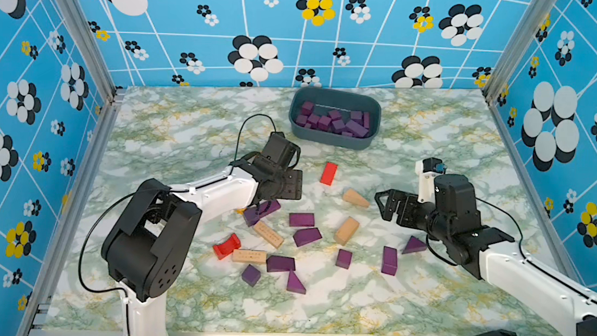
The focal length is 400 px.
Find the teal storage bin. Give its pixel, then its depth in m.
(338, 119), 1.123 m
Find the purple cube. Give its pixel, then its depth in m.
(344, 257), 0.880 m
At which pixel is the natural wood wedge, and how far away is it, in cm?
(351, 196), 97.7 cm
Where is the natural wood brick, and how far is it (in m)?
(348, 228), 0.929 m
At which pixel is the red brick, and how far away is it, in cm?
(329, 171), 104.4 cm
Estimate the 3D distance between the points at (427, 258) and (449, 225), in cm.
27.1
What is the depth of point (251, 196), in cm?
67.9
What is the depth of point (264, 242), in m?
0.927
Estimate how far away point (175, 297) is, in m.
0.850
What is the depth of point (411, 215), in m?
0.794
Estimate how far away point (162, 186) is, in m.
0.541
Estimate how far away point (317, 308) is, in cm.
83.7
